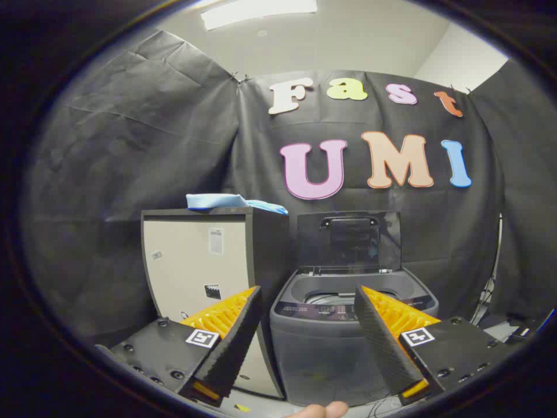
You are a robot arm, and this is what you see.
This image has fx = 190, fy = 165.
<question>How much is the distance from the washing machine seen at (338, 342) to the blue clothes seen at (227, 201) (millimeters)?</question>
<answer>I'd say 386 mm.</answer>
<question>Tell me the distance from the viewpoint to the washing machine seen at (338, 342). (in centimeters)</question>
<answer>26.0 cm.</answer>
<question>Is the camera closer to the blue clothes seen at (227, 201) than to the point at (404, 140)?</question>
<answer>yes</answer>
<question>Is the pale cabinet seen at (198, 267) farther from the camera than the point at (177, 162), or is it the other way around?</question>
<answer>The point at (177, 162) sits farther back.</answer>
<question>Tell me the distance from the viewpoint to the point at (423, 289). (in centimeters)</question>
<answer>Depth: 31.0 cm.</answer>
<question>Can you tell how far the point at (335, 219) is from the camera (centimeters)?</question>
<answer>It's 57.5 cm away.</answer>
